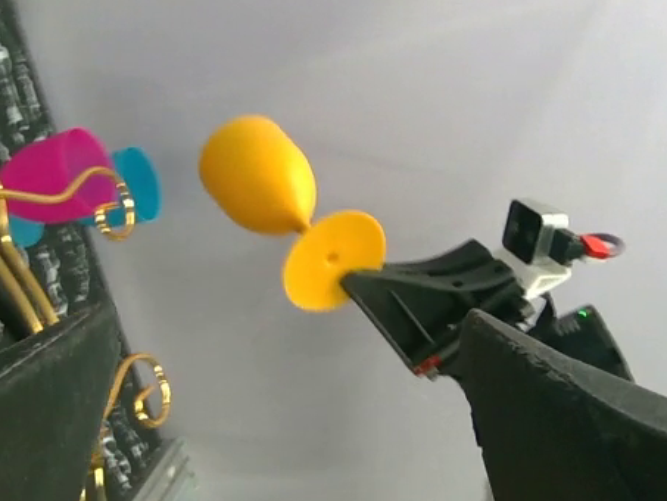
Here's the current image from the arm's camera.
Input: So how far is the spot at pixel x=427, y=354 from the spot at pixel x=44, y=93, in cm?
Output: 63.1 cm
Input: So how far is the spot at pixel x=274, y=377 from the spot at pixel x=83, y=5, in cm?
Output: 58.7 cm
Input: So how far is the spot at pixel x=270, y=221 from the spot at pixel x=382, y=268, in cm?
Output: 9.6 cm
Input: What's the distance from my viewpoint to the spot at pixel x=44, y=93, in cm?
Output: 74.5 cm
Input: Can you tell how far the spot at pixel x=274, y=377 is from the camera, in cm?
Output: 84.9 cm
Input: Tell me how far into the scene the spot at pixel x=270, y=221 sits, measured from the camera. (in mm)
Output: 440 mm
